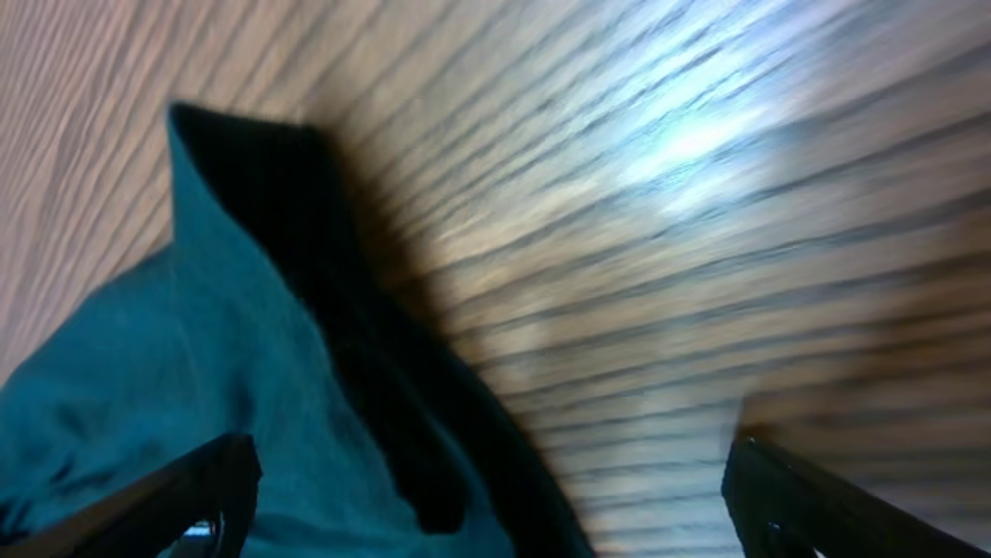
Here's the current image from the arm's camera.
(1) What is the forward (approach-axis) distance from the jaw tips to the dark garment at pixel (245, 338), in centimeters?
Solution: About 3.6 centimeters along the axis.
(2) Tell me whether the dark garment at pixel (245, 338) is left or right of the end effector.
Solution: Left, I think.
